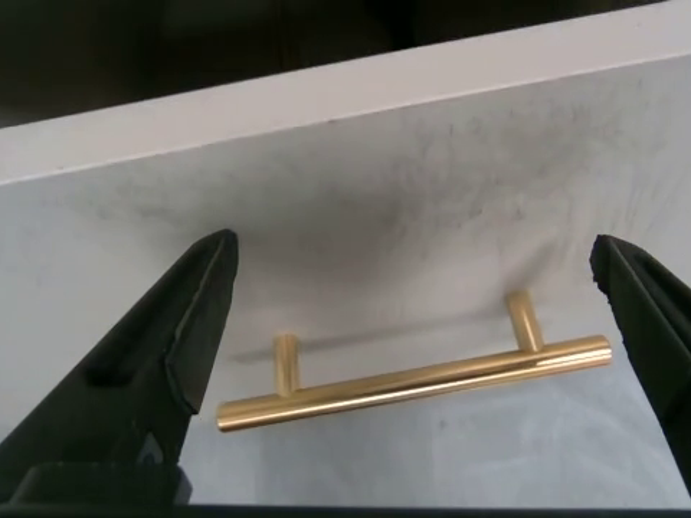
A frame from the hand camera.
- Find the distance between point <626, 433> and the camera. Reply in plain English.
- That's 53.1 centimetres.
- Point <477, 402> and point <626, 433>: distance? Reply in plain English.
- I get 17.8 centimetres.
- Say the depth of point <497, 442>. Reply in plain English.
- I'd say 56.0 centimetres.
- What's the distance to point <518, 446> from the camera position? Reply in plain English.
- Estimated at 55.2 centimetres.
- Let me check the distance from point <367, 452> to point <497, 442>. Reply in plain English.
- I get 16.2 centimetres.
